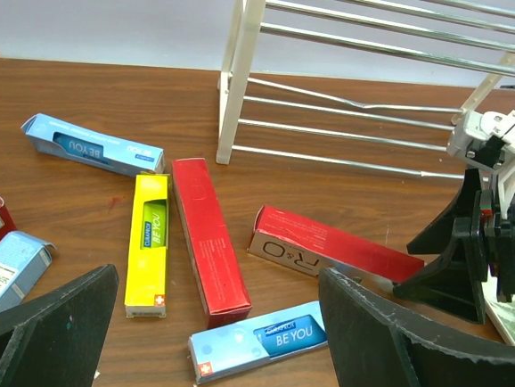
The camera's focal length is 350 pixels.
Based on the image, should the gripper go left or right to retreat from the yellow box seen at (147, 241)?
right

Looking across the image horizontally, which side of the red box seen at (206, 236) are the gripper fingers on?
right

